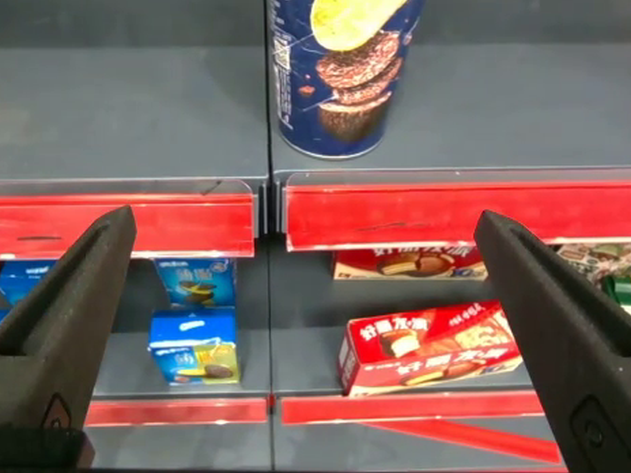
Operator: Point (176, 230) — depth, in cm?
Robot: approximately 25.8 cm
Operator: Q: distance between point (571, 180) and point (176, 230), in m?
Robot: approximately 0.231 m
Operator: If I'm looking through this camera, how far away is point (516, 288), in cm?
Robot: approximately 10.9 cm
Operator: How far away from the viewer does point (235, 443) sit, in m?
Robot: approximately 0.639 m
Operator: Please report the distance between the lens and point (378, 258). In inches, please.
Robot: approximately 23.6 in
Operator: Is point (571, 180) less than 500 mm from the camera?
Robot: yes
